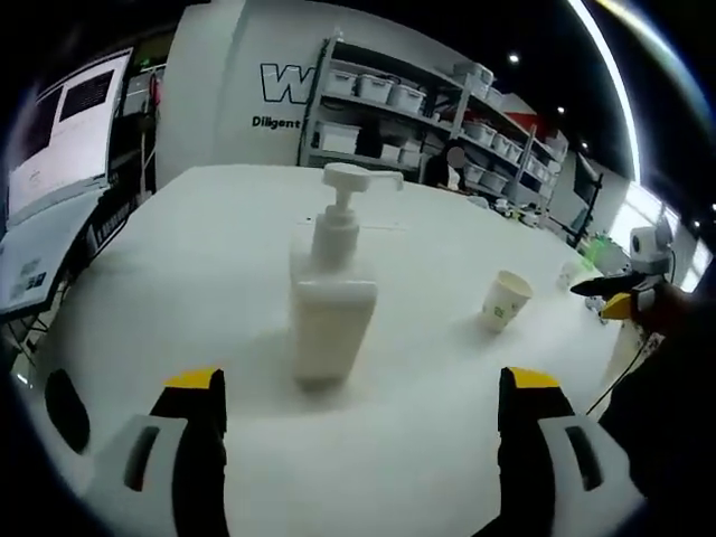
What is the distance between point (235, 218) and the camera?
480 millimetres

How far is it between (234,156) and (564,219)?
5479 millimetres

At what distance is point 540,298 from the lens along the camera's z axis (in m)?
0.502

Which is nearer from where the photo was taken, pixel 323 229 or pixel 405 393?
pixel 323 229

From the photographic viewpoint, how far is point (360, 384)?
0.776ft

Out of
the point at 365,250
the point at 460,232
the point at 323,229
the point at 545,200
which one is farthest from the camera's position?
the point at 545,200

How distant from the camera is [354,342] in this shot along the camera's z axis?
0.629 feet

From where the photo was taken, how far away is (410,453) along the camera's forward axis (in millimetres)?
175

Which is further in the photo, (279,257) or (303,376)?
(279,257)

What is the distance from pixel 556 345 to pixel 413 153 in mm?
2707

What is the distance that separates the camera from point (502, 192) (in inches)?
127.47

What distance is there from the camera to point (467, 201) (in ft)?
4.310

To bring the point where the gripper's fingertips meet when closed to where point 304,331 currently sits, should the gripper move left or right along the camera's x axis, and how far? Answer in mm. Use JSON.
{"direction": "left", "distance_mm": 44}

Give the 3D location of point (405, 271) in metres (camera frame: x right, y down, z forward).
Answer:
(0.080, 0.002, 0.452)

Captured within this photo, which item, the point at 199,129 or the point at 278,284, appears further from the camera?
the point at 199,129

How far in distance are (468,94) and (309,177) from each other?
2.304m

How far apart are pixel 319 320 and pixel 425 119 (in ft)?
8.606

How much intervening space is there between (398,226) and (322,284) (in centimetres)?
51.2

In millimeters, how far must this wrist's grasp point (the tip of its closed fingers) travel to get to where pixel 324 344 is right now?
72

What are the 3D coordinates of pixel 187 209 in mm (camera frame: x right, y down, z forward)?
(-455, -155, 471)

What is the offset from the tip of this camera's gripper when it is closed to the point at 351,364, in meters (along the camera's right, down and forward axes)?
(-0.009, 0.040, 0.091)

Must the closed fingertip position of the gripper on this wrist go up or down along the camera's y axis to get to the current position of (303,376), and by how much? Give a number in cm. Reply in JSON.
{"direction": "down", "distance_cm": 6.0}

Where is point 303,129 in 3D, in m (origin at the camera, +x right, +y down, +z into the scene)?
(-0.664, -1.547, 2.217)

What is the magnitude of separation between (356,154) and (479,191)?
187.0 cm

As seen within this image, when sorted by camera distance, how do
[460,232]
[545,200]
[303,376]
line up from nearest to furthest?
1. [303,376]
2. [460,232]
3. [545,200]

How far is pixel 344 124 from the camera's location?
2134 millimetres

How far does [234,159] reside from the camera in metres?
2.199
